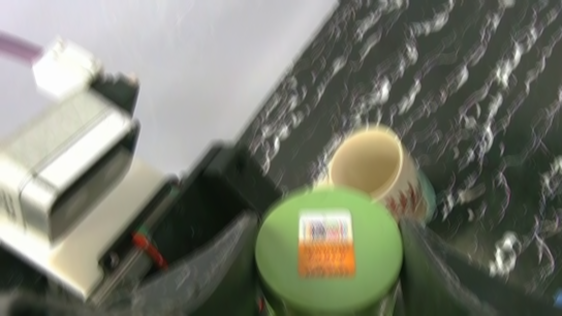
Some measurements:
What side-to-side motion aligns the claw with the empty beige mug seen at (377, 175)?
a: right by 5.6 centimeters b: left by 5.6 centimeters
a
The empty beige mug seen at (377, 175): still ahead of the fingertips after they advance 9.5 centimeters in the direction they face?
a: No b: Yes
b
